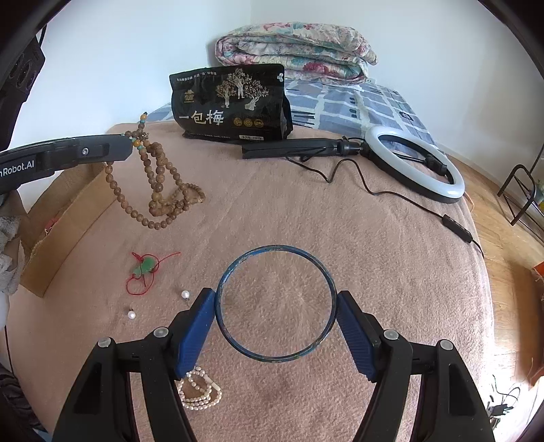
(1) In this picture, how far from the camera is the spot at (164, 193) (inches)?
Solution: about 11.2 inches
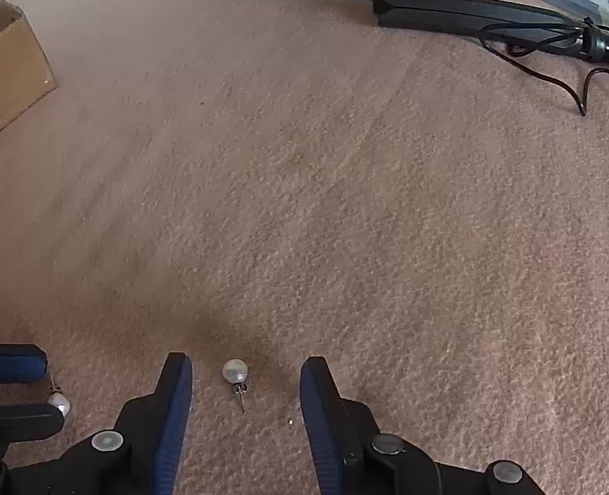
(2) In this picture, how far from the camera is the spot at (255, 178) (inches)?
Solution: about 7.0 inches
